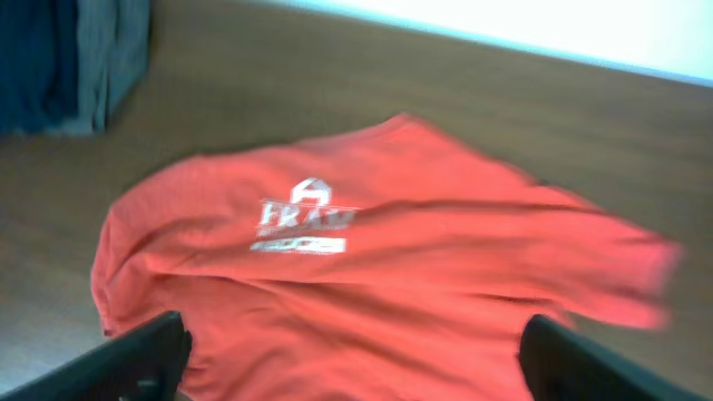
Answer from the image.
How much more remote from the camera is the surface at (215, 158) than the surface at (608, 316)? Answer in mm. 67 millimeters
How far does the surface at (414, 360) lie from the point of view of this shot? Answer in mm. 362 millimeters
quick q: the surface at (383, 351) under 700 millimeters from the cam? Answer yes or no. Yes
Where along the depth axis is the surface at (535, 55), counting from the camera? Answer in mm. 469 millimeters
So how far away from us is the surface at (406, 84) in this picture? Answer in mm. 466 millimeters
